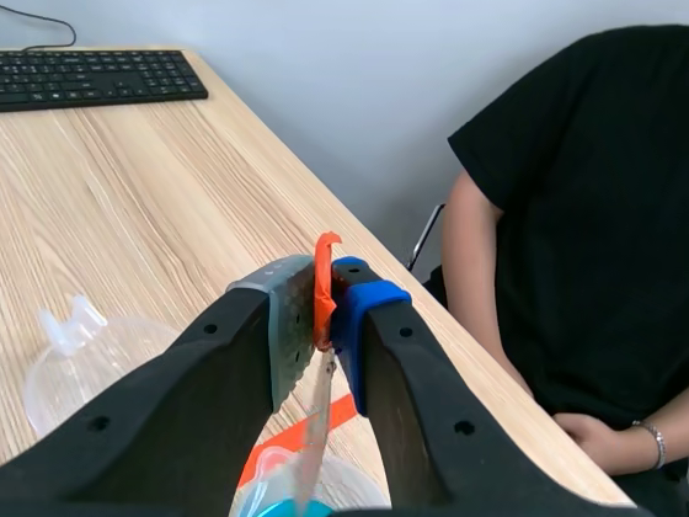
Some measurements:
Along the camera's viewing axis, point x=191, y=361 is 3.0 in out.
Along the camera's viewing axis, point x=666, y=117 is 20.7 in out.
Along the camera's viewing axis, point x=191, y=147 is 24.3 in out.
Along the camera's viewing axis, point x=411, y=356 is 3.2 in out.
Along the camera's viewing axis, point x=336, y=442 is 15.3 in out.
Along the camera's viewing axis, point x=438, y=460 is 2.3 in out.
